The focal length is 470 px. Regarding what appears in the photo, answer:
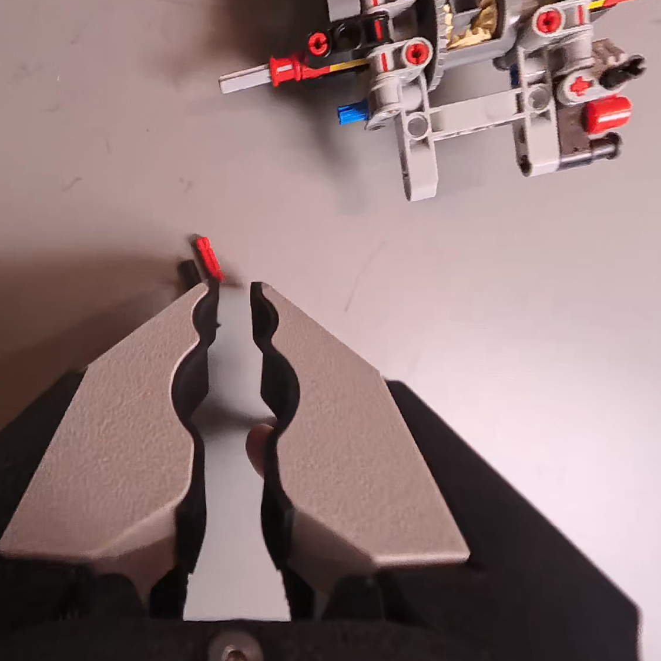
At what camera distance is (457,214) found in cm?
17.8

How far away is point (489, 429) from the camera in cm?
18.6

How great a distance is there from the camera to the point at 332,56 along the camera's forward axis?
0.415 ft

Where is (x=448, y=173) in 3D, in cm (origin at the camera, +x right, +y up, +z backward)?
(3.8, 5.5, -17.6)

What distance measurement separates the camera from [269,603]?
16.6 cm

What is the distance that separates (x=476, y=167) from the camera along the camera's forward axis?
0.179m

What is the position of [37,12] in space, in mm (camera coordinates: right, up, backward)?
(-93, 101, -133)

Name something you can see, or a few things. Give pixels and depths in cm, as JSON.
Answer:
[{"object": "black pin", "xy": [185, 269], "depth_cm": 14.8}]

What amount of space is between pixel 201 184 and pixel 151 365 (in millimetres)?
82

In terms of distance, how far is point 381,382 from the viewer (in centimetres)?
9.8

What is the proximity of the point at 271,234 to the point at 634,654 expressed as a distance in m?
0.132

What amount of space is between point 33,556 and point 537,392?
174mm

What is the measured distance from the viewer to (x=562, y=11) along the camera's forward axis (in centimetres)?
13.0

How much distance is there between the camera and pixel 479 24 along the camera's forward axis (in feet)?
0.447
